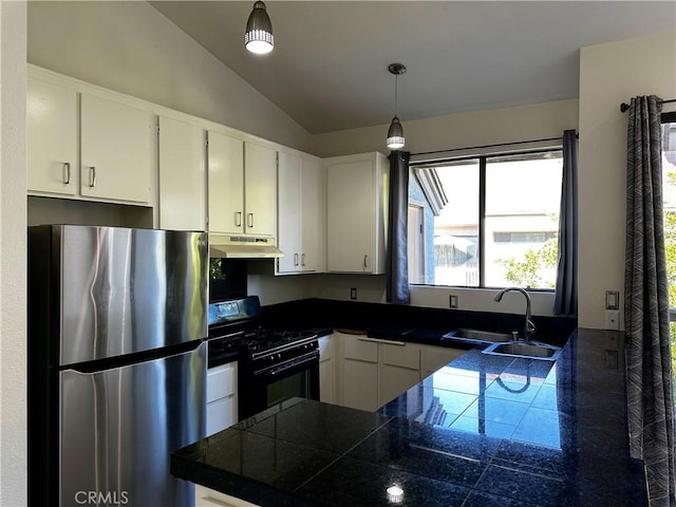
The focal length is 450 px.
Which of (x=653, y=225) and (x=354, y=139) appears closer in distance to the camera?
(x=653, y=225)

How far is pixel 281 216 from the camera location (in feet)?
11.5

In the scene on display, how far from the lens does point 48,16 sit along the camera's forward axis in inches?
91.2

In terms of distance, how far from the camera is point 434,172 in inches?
154

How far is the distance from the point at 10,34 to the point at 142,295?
3.91 ft

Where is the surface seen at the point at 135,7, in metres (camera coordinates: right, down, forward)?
(-1.24, -1.50, 2.73)

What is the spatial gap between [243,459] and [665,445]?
2.19 m

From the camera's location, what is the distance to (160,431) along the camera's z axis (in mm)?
2186

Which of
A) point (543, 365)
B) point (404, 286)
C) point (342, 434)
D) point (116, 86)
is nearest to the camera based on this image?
point (342, 434)

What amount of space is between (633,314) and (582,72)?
145cm

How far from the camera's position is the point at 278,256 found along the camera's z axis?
3.31 metres

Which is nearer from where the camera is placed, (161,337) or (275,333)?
(161,337)

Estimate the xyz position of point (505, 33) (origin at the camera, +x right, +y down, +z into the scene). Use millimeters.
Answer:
(987, -1298, 2631)

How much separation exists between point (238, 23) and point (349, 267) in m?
2.03

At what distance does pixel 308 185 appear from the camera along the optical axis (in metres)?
3.83

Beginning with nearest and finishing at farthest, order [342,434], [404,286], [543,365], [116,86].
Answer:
[342,434] < [543,365] < [116,86] < [404,286]

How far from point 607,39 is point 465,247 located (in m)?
1.72

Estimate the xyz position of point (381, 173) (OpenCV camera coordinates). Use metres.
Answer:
(0.37, -0.68, 3.81)

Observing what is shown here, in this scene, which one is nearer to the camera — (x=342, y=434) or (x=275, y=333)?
(x=342, y=434)

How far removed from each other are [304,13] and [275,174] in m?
1.16

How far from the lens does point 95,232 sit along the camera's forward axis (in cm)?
193

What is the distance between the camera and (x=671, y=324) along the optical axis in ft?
8.36

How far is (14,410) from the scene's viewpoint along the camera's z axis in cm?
123
